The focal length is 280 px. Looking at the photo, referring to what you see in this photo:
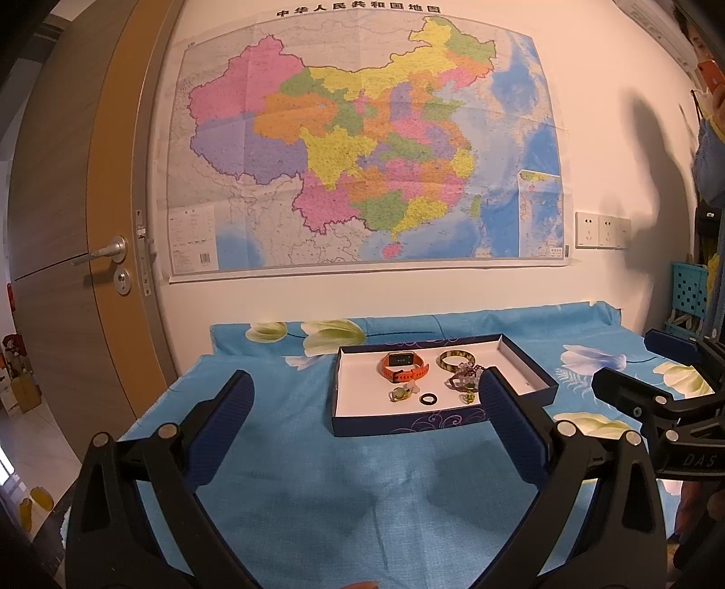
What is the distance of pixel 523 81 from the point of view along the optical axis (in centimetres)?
42.4

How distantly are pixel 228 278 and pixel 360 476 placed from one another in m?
0.460

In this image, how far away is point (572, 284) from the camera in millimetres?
540

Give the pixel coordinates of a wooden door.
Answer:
[68, 236]

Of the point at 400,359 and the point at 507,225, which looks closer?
the point at 400,359

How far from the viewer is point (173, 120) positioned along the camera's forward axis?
440mm

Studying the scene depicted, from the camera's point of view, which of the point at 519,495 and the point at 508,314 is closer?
the point at 519,495

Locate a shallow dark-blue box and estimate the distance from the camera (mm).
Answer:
(408,425), 287 mm

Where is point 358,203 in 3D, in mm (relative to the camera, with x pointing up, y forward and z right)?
(163, 499, -11)

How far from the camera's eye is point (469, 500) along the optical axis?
0.187 meters

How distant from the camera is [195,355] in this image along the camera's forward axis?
1.873ft

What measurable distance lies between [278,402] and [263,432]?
6.3 centimetres

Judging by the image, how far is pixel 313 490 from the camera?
21.2 centimetres

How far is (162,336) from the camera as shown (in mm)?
455

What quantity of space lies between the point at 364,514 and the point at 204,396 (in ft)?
0.954

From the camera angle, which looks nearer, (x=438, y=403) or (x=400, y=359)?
(x=438, y=403)

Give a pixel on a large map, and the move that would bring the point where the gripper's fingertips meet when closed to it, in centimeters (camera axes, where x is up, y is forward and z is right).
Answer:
[363,145], offset (30.8, 34.0, -0.3)

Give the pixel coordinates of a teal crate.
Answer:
[689, 290]

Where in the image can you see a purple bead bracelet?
(462,378)

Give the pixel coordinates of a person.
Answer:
(707, 113)

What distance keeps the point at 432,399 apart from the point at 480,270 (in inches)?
11.74

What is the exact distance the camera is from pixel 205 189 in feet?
1.592

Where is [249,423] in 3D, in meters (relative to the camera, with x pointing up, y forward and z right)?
(-0.166, 0.301, -0.145)
